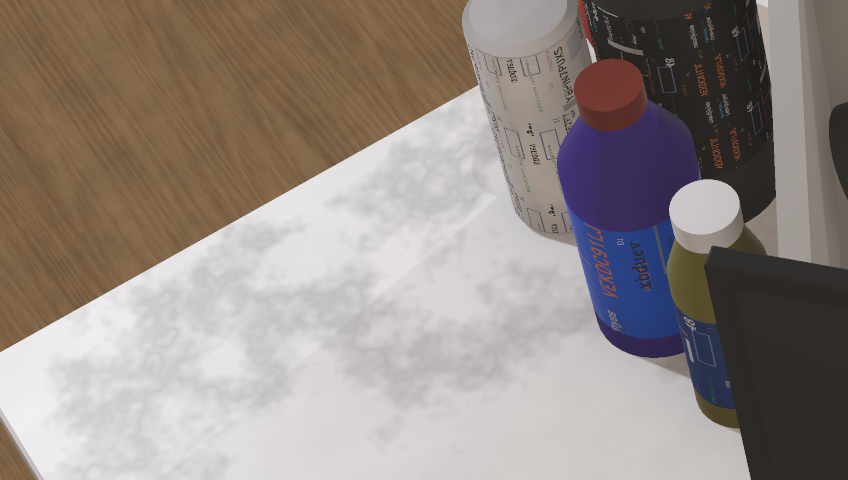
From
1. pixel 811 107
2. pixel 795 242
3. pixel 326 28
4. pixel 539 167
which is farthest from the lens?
pixel 326 28

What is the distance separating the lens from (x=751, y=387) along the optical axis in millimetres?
1035

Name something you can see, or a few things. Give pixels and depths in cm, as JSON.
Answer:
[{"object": "can", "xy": [529, 94], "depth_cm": 149.2}]

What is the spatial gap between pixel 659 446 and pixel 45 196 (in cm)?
131.5

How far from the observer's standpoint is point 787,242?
1.32m

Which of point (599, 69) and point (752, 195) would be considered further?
point (752, 195)

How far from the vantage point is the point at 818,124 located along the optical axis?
1462 mm

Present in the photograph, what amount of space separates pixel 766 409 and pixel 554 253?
1.740 ft

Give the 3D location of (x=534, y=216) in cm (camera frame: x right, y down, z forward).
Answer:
(5.2, -1.1, 156.5)

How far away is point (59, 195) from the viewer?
272.3 cm

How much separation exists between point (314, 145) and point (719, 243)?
4.355 ft

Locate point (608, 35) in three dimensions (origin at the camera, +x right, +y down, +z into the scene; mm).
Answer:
(82, -91, 1466)

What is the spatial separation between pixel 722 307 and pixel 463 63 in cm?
172.7

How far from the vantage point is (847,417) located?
102.7 centimetres

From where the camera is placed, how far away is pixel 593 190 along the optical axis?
4.710 feet

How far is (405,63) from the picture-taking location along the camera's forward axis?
2737 mm

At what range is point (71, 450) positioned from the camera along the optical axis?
1551 millimetres
